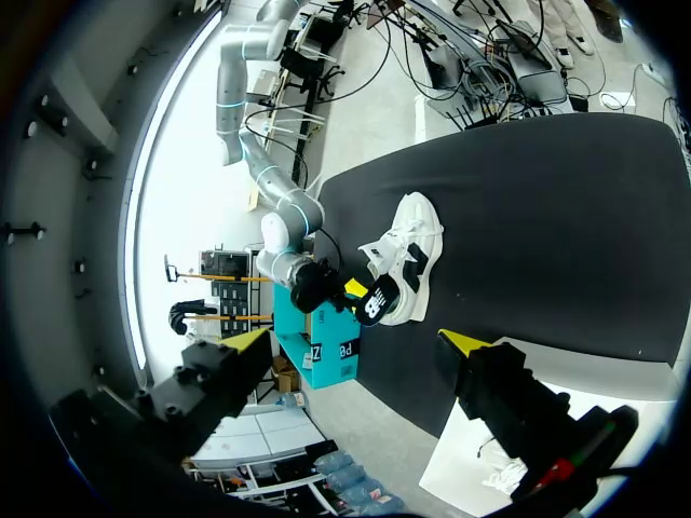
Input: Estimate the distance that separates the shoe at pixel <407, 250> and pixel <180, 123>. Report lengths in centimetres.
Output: 373.9 centimetres
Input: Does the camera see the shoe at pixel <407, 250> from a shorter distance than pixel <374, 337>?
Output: yes
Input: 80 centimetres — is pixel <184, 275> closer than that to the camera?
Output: no
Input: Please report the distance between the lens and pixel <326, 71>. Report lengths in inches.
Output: 111.3 inches
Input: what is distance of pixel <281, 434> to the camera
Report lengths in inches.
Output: 86.5 inches
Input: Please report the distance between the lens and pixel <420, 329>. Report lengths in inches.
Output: 19.0 inches
